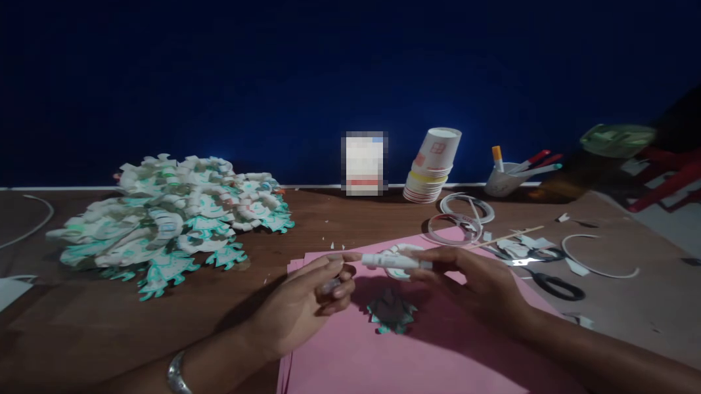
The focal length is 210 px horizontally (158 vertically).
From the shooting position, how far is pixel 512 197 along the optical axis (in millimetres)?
451

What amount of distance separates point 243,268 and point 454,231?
35.2 centimetres

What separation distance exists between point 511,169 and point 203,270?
1.924 feet

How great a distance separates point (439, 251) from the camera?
0.668 feet

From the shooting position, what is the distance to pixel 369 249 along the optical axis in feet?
1.086

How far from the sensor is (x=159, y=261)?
0.958 ft

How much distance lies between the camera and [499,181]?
41.9cm

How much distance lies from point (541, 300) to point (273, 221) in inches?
16.72

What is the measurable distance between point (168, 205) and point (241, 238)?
0.130 m

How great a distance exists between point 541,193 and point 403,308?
44.1 cm

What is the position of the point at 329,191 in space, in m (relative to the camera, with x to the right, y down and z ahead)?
(-0.046, -0.015, 0.475)

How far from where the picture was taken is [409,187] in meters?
0.424

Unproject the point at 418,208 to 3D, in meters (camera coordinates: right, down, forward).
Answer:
(0.138, 0.032, 0.422)

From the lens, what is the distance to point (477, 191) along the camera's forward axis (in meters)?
0.482

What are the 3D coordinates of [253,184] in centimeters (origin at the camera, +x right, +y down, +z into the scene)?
(-18.7, -3.2, 41.0)

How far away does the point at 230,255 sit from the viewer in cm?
32.3

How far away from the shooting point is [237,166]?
5.289 ft

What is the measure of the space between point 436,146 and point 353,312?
33.7 centimetres
